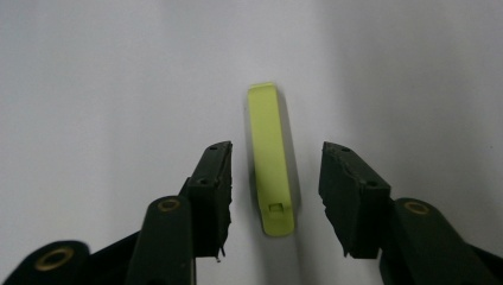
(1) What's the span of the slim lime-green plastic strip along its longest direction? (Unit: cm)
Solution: I'd say 6.9 cm.
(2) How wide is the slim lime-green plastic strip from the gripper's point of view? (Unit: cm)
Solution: Something like 1.4 cm.
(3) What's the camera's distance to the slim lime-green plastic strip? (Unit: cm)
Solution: 11.0 cm, roughly.
